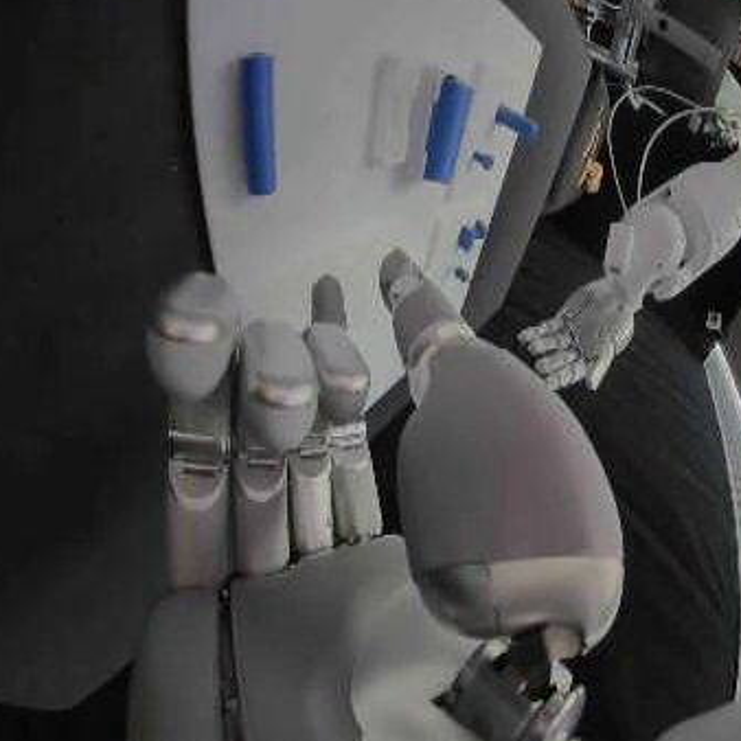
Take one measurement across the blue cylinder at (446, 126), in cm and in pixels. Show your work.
Real size ≈ 5.8 cm
Endpoints: (434, 181), (457, 81)
Size in pixels = √((457 - 434)² + (181 - 81)²) = 103 px
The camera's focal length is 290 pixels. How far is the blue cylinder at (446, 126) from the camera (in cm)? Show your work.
Depth = focal length × real size / size in pixels = 290 × 5.8 / 103 = 16.3 cm
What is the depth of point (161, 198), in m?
0.102
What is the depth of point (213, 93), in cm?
9.2
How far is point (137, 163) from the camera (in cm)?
8.6
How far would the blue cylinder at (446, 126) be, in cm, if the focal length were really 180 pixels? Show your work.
Depth = focal length × real size / size in pixels = 180 × 5.8 / 103 = 10.1 cm
